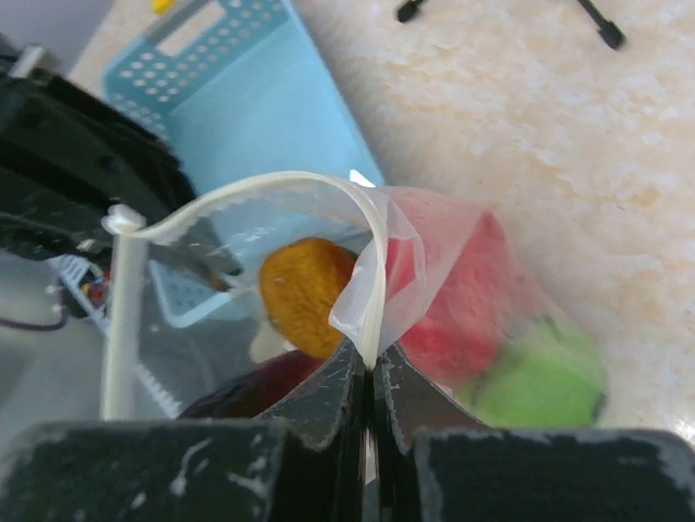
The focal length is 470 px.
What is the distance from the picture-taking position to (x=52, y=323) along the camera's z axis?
57.6cm

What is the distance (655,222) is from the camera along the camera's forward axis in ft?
1.061

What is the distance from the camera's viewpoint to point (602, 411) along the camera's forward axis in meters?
0.314

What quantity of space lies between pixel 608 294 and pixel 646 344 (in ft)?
0.139

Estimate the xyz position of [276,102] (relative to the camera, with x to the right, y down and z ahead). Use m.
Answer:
(-0.073, -0.163, 0.493)

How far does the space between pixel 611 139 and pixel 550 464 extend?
38.4 centimetres

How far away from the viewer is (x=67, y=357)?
55.2cm

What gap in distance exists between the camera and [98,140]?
22.7cm

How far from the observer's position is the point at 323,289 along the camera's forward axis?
0.783ft

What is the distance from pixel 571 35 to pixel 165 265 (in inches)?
14.18

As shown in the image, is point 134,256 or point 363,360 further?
point 134,256

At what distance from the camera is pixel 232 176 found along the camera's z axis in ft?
1.634

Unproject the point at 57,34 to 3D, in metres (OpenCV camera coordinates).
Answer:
(-0.398, -0.312, 0.674)

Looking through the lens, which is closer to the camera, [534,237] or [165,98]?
[534,237]

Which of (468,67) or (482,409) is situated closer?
(482,409)

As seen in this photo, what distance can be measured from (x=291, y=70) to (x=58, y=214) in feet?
1.072

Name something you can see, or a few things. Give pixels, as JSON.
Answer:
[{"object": "zipper", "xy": [251, 183]}]

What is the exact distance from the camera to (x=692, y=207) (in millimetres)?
315
